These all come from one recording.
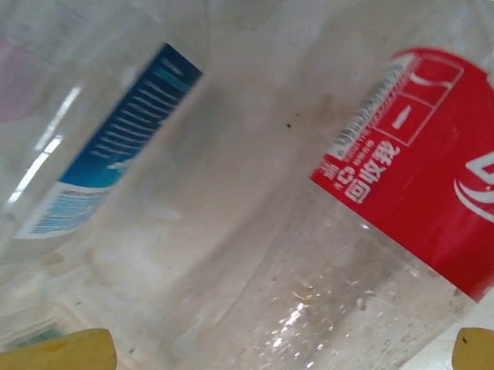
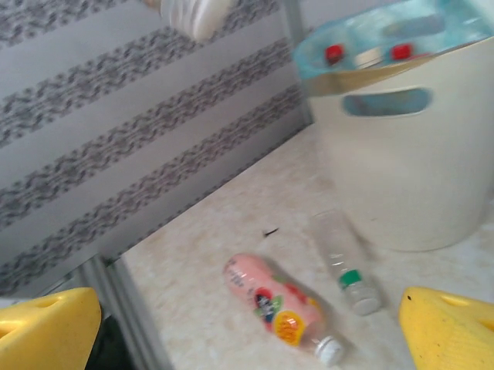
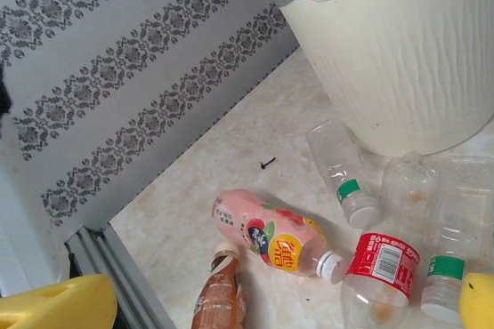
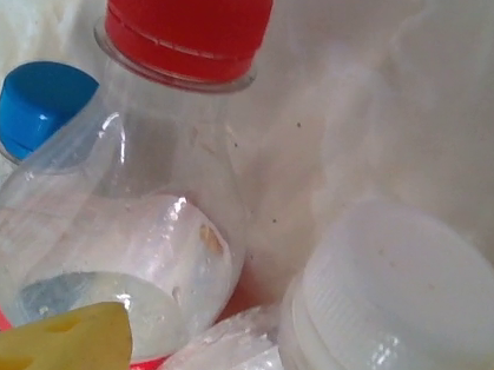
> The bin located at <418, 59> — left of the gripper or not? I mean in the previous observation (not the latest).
Nope
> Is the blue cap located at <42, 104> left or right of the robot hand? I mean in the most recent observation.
Left
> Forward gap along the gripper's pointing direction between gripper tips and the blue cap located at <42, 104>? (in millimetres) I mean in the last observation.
58 millimeters
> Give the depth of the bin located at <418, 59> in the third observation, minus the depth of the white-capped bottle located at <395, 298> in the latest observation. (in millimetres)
275 millimeters
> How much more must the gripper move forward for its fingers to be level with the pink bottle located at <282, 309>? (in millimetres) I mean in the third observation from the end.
212 millimeters
